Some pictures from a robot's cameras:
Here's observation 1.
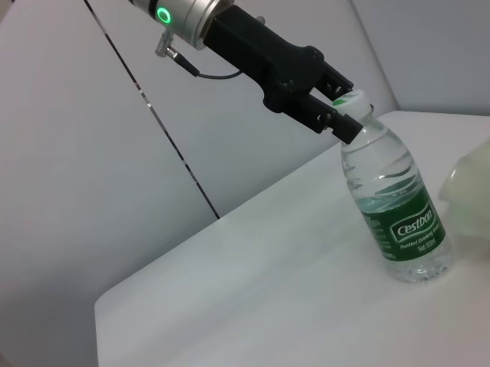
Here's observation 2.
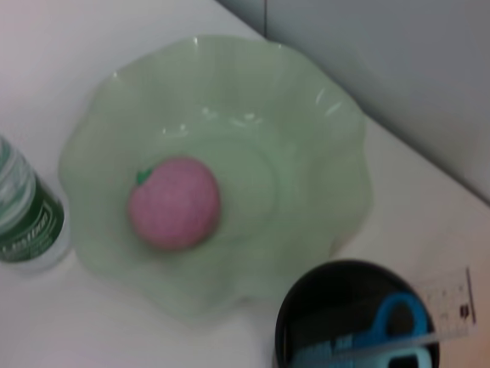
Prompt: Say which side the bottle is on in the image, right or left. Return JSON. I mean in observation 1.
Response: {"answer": "right"}

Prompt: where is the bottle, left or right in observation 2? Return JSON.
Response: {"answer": "left"}

